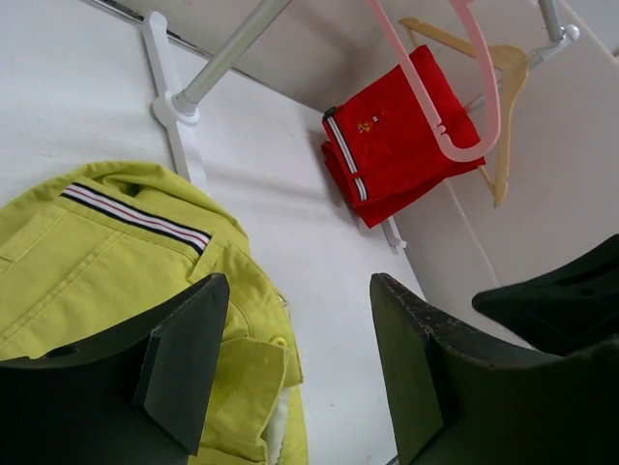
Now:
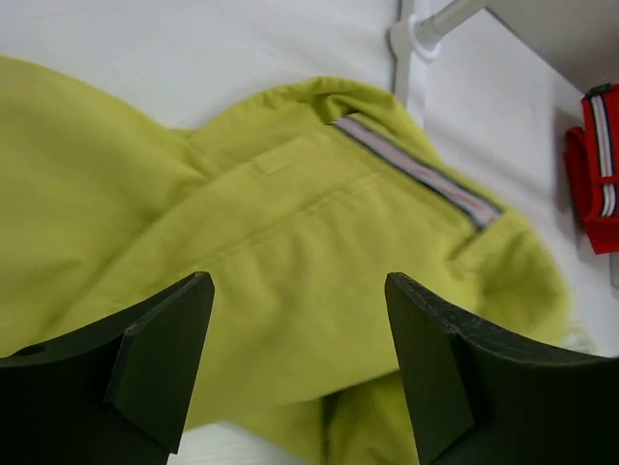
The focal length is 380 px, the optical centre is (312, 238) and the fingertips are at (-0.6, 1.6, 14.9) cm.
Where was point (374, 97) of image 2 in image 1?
[145, 169]
